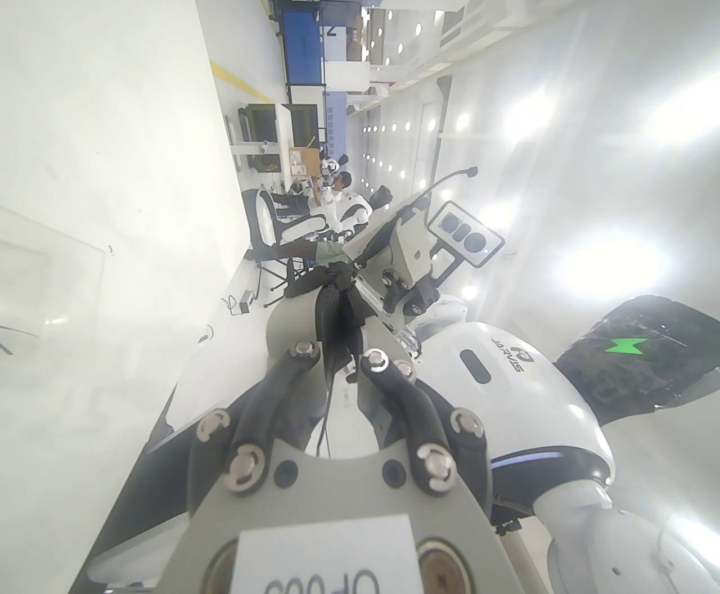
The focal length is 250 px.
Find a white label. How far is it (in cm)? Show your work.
Position in the image: (368, 556)
Endpoints: (237, 554), (415, 554)
Size in pixels = 415 - 237 = 178 px
Real size ≈ 3.5 cm
Depth = focal length * real size / size in pixels = 250 * 3.5 / 178 = 4.9 cm
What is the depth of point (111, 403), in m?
0.270
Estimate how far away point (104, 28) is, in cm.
29.5
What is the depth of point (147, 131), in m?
0.357
